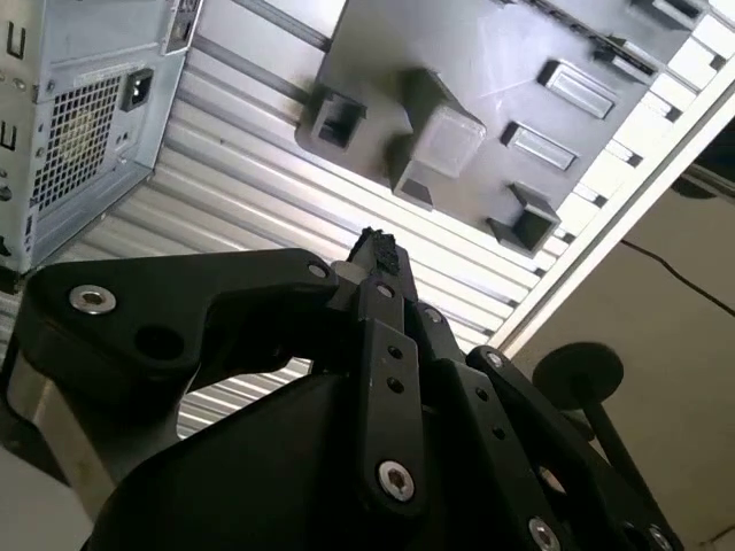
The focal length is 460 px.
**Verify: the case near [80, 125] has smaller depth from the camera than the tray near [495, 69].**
Yep

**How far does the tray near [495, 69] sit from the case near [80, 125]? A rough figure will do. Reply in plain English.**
I'd say 26 cm.

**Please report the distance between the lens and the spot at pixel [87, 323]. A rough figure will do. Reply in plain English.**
The depth is 6 cm.

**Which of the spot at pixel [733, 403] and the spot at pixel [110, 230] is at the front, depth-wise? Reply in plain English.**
That would be the spot at pixel [110, 230].

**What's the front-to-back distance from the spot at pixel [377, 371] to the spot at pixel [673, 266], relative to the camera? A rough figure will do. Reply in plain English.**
Something like 125 cm.

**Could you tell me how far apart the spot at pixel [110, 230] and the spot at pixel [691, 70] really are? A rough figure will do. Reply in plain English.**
approx 47 cm

